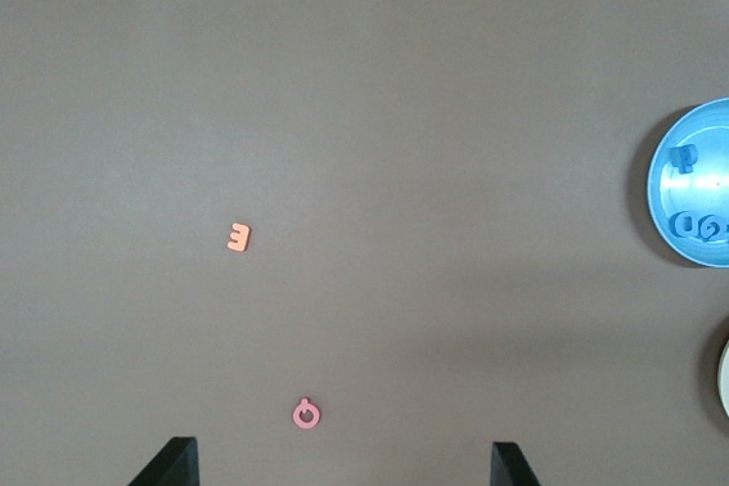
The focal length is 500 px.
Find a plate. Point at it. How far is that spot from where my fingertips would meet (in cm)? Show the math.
Where the fingertips would meet: pixel (345, 465), depth: about 16.4 cm
Plate: pixel (716, 175), depth: about 60.2 cm
Ahead = object depth - fingertip depth = 60.2 - 16.4 = 43.8 cm
Right of the fingertips: about 42.4 cm
Down from the fingertips: about -18.6 cm
Straight-line distance = sqrt(ahead^2 + right^2 + down^2) = sqrt(43.8^2 + 42.4^2 + (-18.6)^2) = 63.7 cm
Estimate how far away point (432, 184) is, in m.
0.606
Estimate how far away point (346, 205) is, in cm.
60.7
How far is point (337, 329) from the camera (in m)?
0.624
